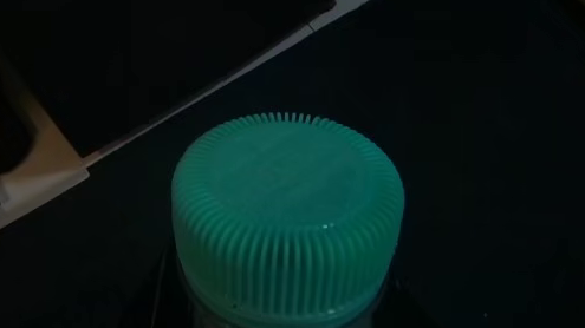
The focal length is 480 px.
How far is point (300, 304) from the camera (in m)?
0.06
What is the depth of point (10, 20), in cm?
29.3
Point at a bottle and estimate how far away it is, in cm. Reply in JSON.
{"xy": [285, 224], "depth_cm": 6.1}
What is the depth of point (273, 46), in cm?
62.3
